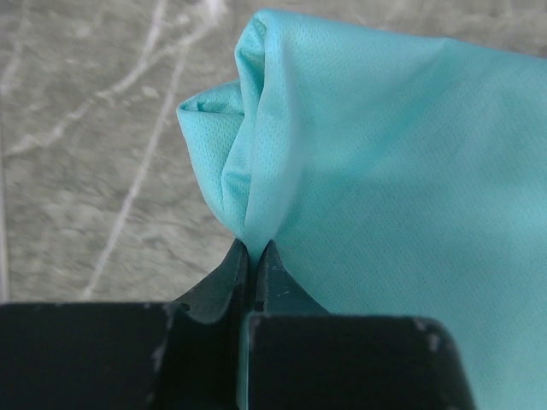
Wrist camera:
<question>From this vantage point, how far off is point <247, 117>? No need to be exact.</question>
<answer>It's 0.13 m away.</answer>
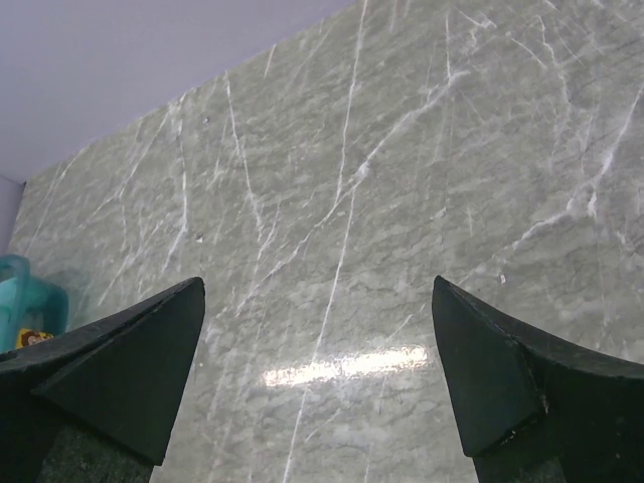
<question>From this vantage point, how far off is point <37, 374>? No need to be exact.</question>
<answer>It's 0.07 m away.</answer>
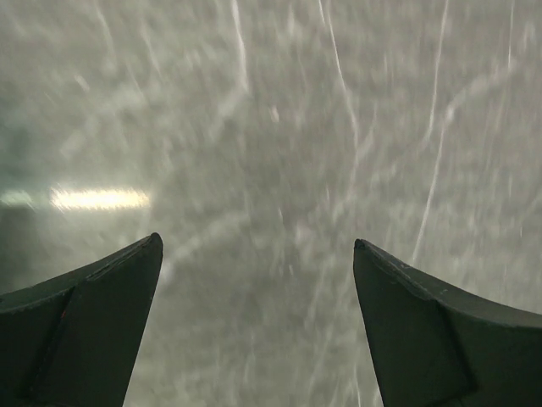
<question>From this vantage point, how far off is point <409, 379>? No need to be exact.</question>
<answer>It's 0.09 m away.</answer>
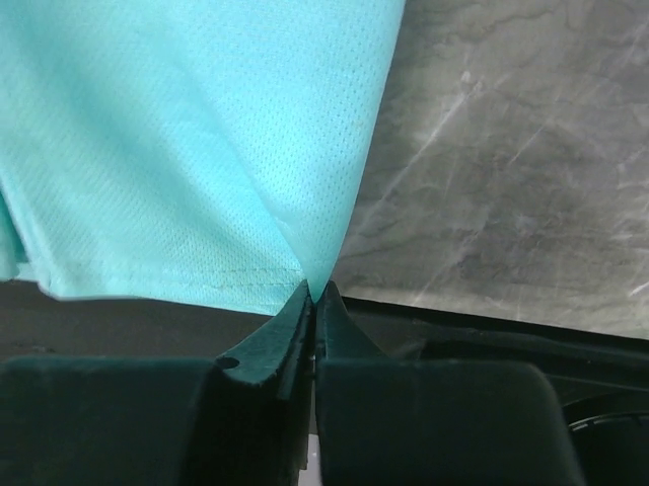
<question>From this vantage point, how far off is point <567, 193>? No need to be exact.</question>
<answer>It's 0.12 m away.</answer>
